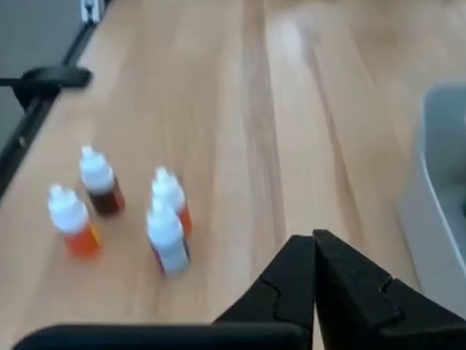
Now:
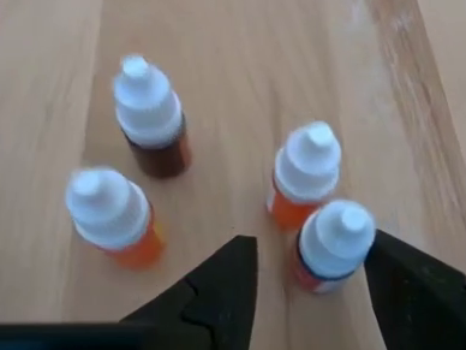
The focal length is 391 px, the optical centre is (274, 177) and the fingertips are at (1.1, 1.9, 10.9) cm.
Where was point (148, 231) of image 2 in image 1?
[87, 227]
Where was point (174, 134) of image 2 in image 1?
[109, 187]
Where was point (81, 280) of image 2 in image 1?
[53, 262]
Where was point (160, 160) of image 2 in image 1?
[102, 203]
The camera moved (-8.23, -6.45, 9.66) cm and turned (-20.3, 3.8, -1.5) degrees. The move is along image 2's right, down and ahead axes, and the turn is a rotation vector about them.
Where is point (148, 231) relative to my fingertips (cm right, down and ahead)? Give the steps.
Match in image 1: (87, 227)
Lens distortion: small
Corrected for the turn = (87, 227) rotated by (20.3, -3.8, 1.5) degrees = (50, 80)
Parallax in y = 80 - 231 = -151 px
Pixels from centre = 80 - 177 = -97 px
Depth = (focal length × move down - pixels from centre × move ahead) / parallax = (391 × (-6.45) - (-97) × 9.66) / (-151) = (-2521.95 - (-937.02)) / (-151) = -1584.93 / (-151) = 10.5 cm
Right of the camera = (x - centre x) × depth / focal length = (148 - 274) × 10.5 / 391 = -3.4 cm
Down from the camera = (y - centre y) × depth / focal length = (231 - 177) × 10.5 / 391 = 1.5 cm
Offset = (right, down, depth) - fingertips = (-3.4, 1.5, 10.5) - (1.1, 1.9, 10.9) = (-4.5, -0.4, -0.4) cm
Between the fingers? maybe
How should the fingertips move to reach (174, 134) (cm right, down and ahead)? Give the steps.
Match in image 1: (109, 187)
Lens distortion: small
Corrected for the turn = (109, 187) rotated by (20.3, -3.8, 1.5) degrees = (68, 36)
Parallax in x = 68 - 174 = -106 px
Pixels from centre = 68 - 274 = -206 px
Depth = (focal length × move right - pixels from centre × move ahead) / parallax = (391 × (-8.23) - (-206) × 9.66) / (-106) = (-3217.93 - (-1989.96)) / (-106) = -1227.97 / (-106) = 11.6 cm
Right of the camera = (x - centre x) × depth / focal length = (174 - 274) × 11.6 / 391 = -3.0 cm
Down from the camera = (y - centre y) × depth / focal length = (134 - 177) × 11.6 / 391 = -1.3 cm
Offset = (right, down, depth) - fingertips = (-3.0, -1.3, 11.6) - (1.1, 1.9, 10.9) = (-4.1, -3.2, 0.7) cm
Between the fingers? no
